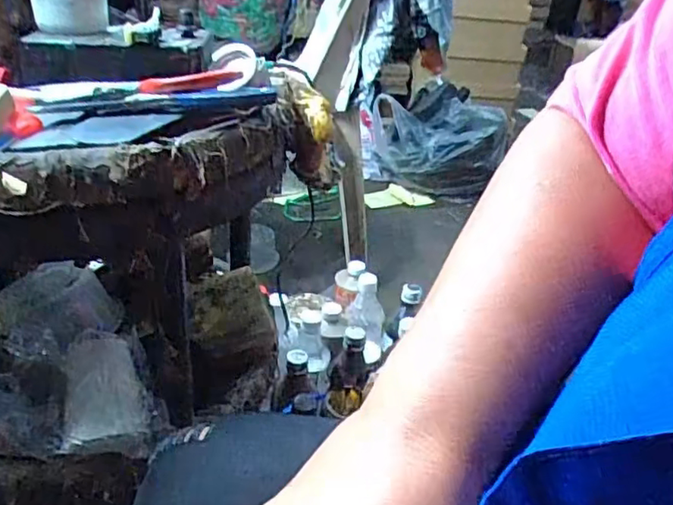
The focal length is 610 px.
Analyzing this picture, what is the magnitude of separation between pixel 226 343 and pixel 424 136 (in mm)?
1207

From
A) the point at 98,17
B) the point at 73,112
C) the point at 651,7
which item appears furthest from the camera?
the point at 98,17

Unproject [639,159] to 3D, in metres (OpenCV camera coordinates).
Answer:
(0.123, -0.038, 0.246)

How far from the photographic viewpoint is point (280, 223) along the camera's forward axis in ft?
4.82

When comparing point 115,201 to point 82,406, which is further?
point 82,406

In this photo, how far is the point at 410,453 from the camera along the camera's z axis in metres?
0.20

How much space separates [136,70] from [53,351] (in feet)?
0.84

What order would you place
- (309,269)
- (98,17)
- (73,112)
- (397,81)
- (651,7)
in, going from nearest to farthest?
1. (651,7)
2. (73,112)
3. (98,17)
4. (309,269)
5. (397,81)

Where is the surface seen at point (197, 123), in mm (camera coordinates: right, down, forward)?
(-104, -97, 453)

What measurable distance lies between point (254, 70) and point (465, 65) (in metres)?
1.50

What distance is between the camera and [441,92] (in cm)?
180.6

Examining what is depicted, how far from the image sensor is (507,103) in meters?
2.06

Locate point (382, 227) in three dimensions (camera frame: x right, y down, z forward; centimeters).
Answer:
(11.6, -6.4, 153.4)

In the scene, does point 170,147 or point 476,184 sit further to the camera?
point 476,184

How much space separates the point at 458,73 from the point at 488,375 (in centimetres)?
178.6

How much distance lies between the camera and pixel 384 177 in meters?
1.74

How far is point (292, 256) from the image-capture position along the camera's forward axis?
1360 millimetres

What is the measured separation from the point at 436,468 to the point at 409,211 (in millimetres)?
1467

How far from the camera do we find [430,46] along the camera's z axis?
1064mm

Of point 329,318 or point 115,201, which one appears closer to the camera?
point 115,201

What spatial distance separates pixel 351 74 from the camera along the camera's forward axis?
109.5cm

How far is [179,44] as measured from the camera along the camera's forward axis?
530 millimetres

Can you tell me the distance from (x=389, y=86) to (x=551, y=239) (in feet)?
5.73
